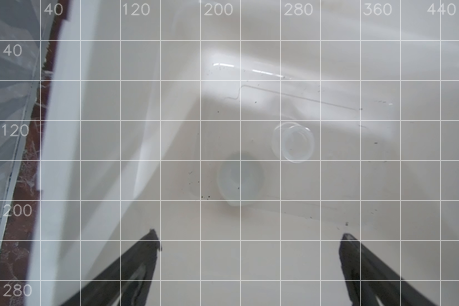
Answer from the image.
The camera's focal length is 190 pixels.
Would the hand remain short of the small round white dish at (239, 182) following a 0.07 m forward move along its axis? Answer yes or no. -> yes
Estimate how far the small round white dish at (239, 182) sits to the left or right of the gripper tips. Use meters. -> left: 0.009 m
